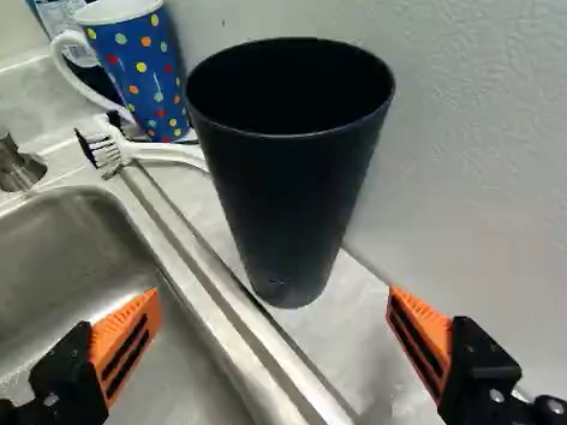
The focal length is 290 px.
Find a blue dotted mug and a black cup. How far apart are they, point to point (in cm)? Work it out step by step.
Blue dotted mug: pixel (127, 28), depth ≈ 26.8 cm
Black cup: pixel (287, 109), depth ≈ 17.2 cm
Offset across the image ≈ 18.7 cm
Depth offset = 26.8 - 17.2 = 9.6 cm
Total distance = sqrt(offset across the image^2 + depth offset^2) = sqrt(18.7^2 + 9.6^2) = 21.0 cm
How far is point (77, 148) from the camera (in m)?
0.384
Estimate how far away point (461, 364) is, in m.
0.109
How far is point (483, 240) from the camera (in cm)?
15.9
